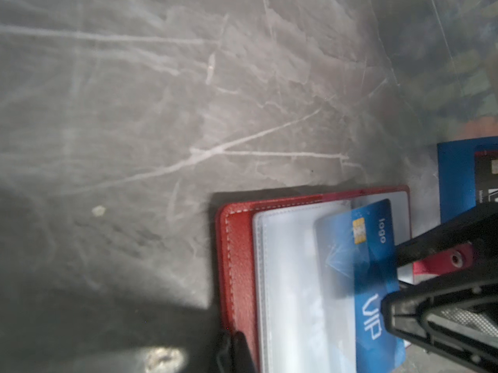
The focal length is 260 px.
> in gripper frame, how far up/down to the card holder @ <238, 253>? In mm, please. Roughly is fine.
27 mm up
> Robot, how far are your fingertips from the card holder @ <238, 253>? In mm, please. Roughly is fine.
30 mm
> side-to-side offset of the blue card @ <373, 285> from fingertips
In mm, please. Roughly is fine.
71 mm right
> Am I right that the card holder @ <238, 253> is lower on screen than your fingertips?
no
